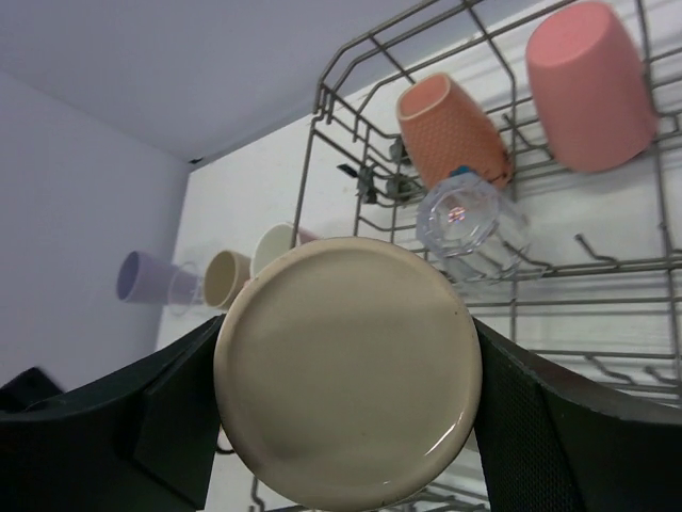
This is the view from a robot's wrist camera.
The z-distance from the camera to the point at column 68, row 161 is 77.3cm.
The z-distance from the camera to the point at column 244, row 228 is 71.8cm.
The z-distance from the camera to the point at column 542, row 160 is 40.2cm.
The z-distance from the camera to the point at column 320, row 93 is 40.9cm.
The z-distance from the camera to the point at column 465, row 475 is 37.5cm.
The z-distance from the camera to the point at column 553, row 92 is 28.1cm.
